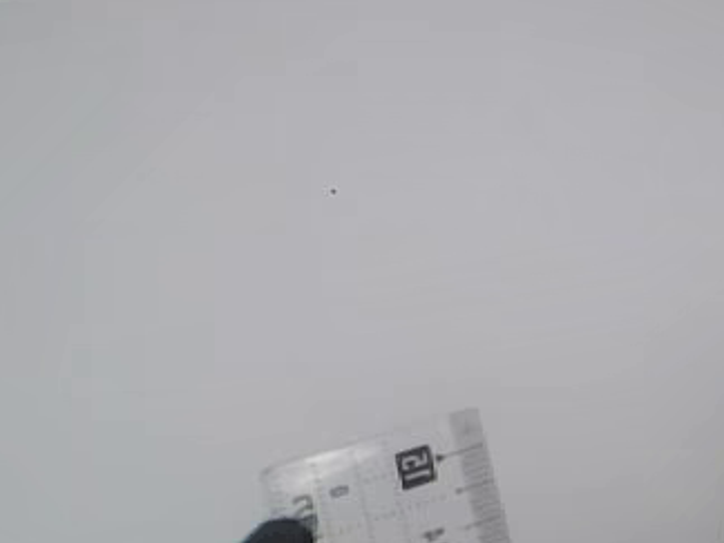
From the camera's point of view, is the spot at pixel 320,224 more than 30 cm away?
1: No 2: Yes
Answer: 2
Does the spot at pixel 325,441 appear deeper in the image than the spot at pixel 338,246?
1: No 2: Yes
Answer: 1
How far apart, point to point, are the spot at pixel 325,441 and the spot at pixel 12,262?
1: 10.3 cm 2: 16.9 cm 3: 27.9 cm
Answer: 2
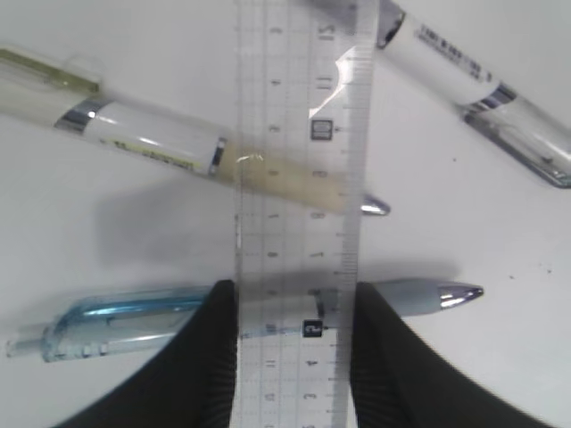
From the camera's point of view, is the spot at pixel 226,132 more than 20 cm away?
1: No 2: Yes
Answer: 1
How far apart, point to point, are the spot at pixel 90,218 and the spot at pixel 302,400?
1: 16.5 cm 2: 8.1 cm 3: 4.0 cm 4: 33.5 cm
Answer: 2
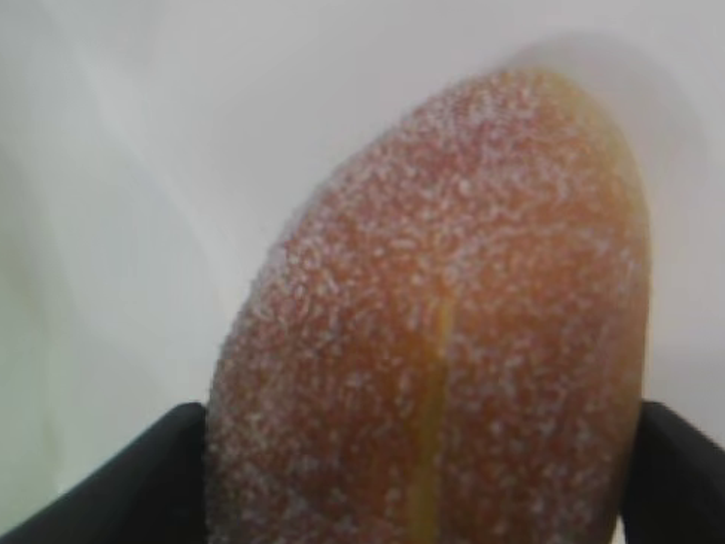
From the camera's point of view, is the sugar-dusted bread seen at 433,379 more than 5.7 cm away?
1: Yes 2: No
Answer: 1
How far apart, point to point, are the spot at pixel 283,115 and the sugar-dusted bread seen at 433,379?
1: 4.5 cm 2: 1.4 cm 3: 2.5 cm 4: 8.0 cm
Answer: 4
